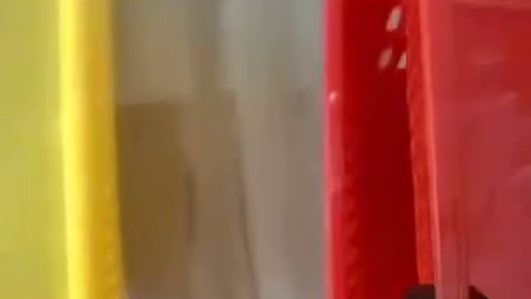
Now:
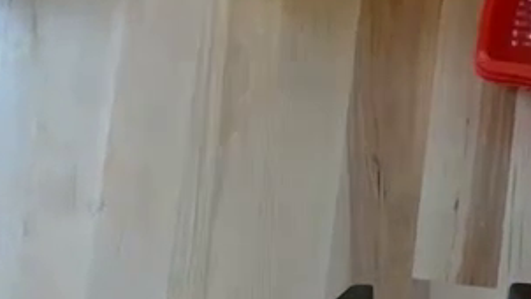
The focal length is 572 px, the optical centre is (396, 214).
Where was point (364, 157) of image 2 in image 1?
out of view
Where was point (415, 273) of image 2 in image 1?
out of view
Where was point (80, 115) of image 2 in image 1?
out of view
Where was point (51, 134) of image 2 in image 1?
out of view
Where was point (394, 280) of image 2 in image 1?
out of view
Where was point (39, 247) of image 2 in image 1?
out of view
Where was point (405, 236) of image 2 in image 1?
out of view
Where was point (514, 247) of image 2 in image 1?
out of view
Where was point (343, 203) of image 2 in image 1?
out of view
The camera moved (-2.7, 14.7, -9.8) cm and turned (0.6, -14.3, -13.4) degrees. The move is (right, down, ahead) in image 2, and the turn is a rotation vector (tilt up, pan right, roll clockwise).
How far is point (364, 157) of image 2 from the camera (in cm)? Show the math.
In image 1: out of view, so can't triangulate
Depth ≈ 30.7 cm
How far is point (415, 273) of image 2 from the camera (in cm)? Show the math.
In image 1: out of view, so can't triangulate
Depth ≈ 30.0 cm
